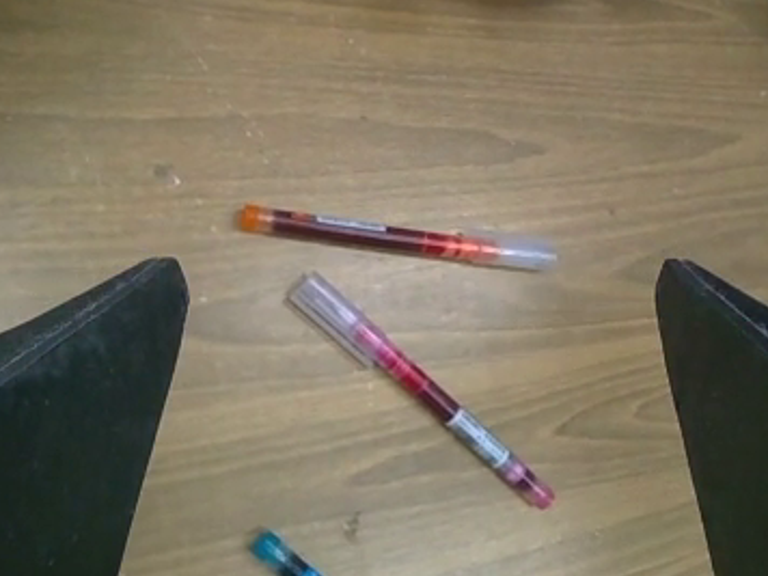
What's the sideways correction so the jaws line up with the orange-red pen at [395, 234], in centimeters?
Left by 1.8 centimeters.
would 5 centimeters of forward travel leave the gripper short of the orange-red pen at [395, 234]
Yes.
